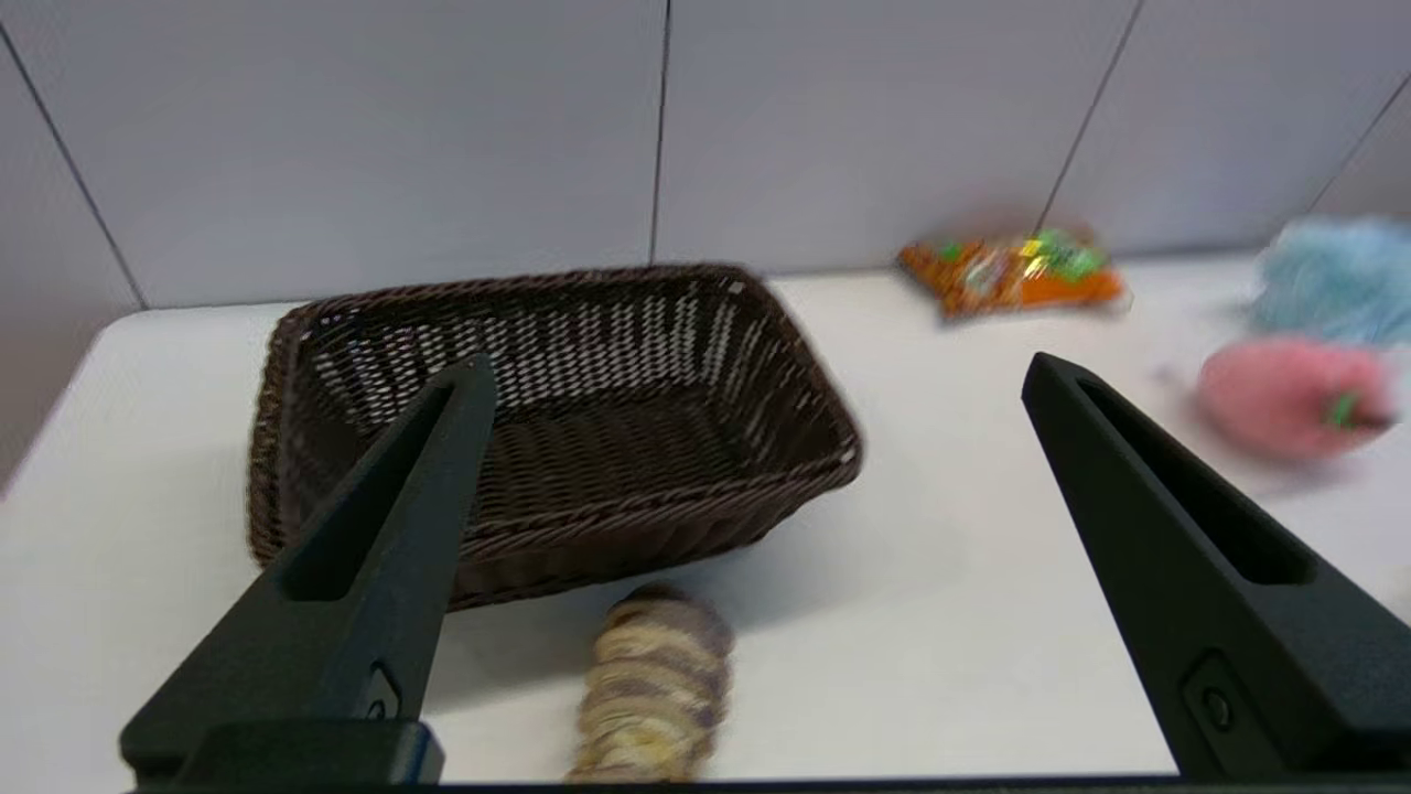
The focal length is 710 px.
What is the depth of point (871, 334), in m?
0.64
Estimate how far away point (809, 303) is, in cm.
66.2
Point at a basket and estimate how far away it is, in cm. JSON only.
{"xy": [674, 422], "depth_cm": 50.7}
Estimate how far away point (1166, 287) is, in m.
0.77
